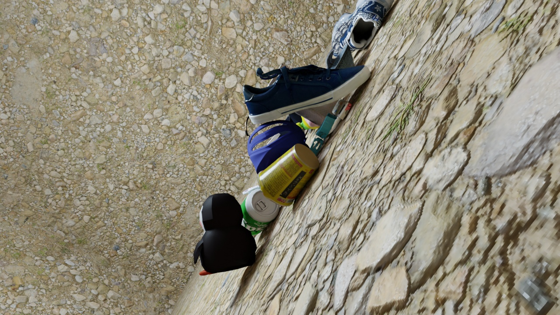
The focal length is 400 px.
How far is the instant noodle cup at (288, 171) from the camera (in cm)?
85.4
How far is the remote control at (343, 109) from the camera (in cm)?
90.3
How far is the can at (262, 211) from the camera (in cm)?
103.0
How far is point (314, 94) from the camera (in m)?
0.82
